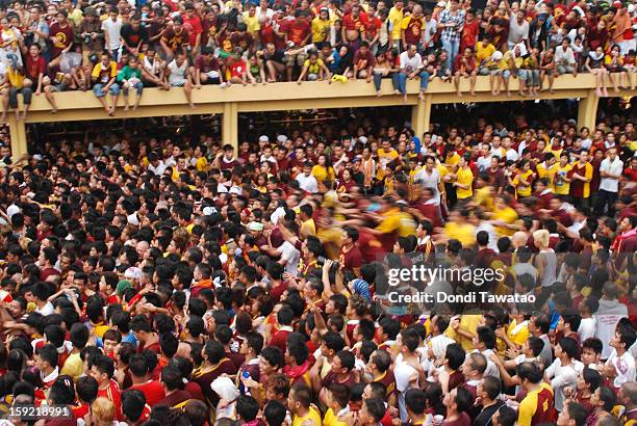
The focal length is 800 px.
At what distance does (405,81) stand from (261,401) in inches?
397

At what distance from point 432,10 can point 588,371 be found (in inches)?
518

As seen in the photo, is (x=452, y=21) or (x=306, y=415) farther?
(x=452, y=21)

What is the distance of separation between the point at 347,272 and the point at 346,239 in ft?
1.74

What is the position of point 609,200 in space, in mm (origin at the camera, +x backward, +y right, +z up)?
(-12727, 4605, 206)

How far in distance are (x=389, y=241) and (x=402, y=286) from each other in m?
1.50

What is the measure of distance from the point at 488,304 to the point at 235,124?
8160mm

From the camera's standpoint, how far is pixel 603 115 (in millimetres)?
17828

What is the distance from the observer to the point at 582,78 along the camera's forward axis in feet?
52.7

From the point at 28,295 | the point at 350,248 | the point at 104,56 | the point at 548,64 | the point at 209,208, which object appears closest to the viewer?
the point at 28,295

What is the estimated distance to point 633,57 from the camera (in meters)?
16.3

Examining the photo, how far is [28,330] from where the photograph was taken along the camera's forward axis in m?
6.54

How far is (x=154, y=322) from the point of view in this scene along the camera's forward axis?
253 inches

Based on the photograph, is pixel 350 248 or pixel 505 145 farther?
pixel 505 145

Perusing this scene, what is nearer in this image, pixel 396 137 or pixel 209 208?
pixel 209 208

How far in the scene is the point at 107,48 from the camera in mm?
13555

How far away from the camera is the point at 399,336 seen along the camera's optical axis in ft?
19.7

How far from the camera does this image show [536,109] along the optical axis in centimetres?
1778

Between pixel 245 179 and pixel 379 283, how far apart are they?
4.27m

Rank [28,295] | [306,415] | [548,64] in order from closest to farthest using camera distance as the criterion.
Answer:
[306,415] < [28,295] < [548,64]

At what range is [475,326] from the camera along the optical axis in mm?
6492

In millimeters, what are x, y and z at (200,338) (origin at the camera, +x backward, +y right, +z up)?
(-6270, -921, -978)

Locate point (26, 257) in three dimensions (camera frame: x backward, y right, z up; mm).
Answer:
(-8336, -3027, -459)
